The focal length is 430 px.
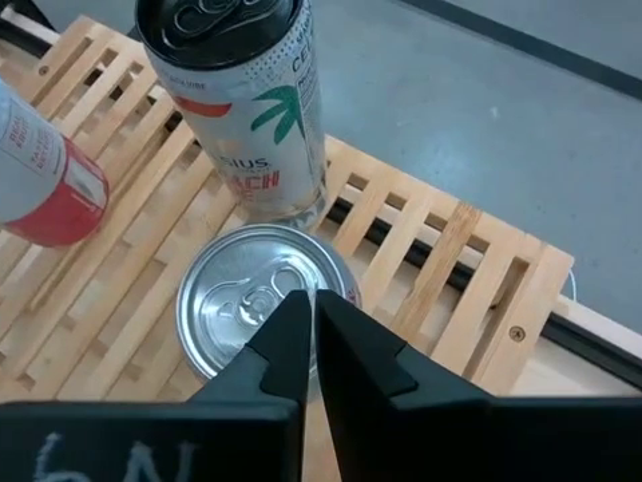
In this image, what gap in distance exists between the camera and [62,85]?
307 mm

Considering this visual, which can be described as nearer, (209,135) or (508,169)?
(209,135)

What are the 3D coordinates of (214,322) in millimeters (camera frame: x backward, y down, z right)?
(-131, 25, -33)

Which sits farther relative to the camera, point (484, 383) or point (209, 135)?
point (484, 383)

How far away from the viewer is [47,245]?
256mm

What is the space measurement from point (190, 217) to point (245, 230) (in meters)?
0.150

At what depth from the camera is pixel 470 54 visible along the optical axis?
1.491 m

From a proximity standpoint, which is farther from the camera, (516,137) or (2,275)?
(516,137)

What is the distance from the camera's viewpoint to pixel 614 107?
1415mm

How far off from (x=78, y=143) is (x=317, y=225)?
0.608 feet

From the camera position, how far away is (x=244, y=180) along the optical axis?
0.192 meters

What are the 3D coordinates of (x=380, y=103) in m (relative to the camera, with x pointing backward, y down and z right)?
(-1.442, -0.449, 0.190)

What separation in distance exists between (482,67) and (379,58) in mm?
335

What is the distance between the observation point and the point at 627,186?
133.7 centimetres

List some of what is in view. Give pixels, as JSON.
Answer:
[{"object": "Coke can", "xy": [268, 301]}]

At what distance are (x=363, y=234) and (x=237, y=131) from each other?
5.29 inches

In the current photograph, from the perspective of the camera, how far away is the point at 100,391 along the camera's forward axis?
244 millimetres

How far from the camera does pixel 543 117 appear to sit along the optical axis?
4.637 ft
